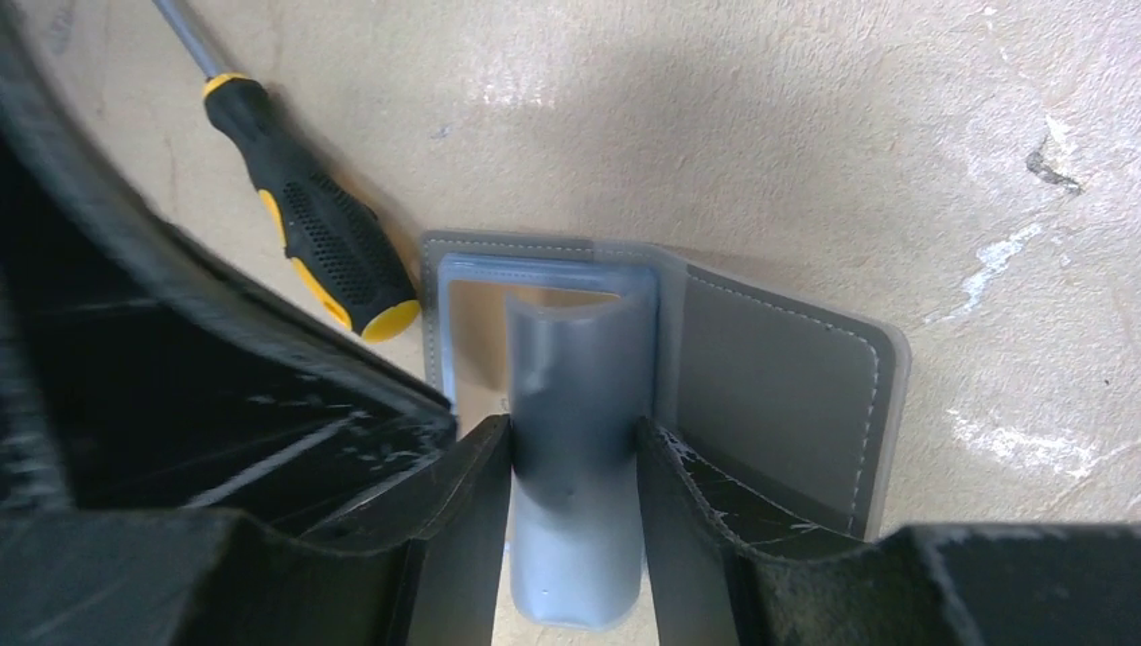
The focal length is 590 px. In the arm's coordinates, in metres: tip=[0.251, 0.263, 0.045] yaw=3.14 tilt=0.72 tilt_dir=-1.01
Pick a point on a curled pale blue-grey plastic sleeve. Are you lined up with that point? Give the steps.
Curled pale blue-grey plastic sleeve: at (576, 364)
Going straight down, the gripper lands at: (574, 434)
Error right in the picture ≈ 0.007 m
Error up in the picture ≈ 0.023 m
Picture right, in the arm's axes = (cos(yaw), sin(yaw)) = (cos(3.14), sin(3.14)) = (-1.000, 0.002)
Picture up, in the arm's axes = (-sin(yaw), cos(yaw)) = (-0.002, -1.000)
Move = error right × picture right + error up × picture up = 0.007 × (-1.000, 0.002) + 0.023 × (-0.002, -1.000) = (-0.007, -0.023) m
Goal = tip + move = (0.251, 0.263) + (-0.007, -0.023) = (0.244, 0.240) m
Length of the move = √((-0.007)² + (-0.023)²) = 0.024 m
Lined up (within 0.02 m)? 0.024 ≥ 0.02, so no
